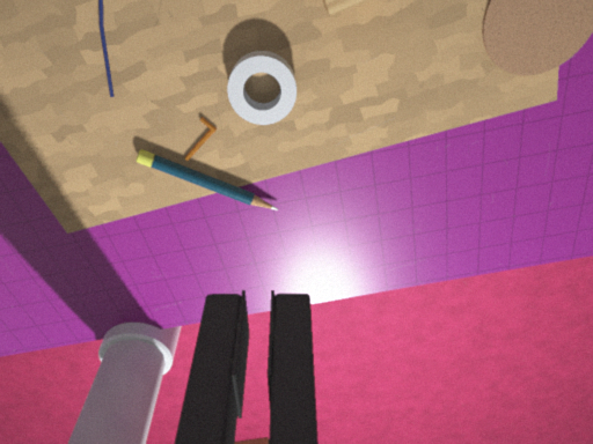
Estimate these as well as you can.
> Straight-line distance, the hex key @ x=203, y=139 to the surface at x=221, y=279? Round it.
around 17 cm
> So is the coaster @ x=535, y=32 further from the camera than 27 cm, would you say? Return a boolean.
true
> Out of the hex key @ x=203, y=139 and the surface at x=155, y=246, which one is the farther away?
the surface at x=155, y=246
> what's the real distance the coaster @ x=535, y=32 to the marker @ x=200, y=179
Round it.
around 32 cm
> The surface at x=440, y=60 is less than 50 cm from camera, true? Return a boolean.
true
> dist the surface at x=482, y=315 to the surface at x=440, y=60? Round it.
around 160 cm
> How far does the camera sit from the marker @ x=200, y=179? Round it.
around 41 cm
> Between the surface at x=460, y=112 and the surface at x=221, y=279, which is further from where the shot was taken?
the surface at x=221, y=279
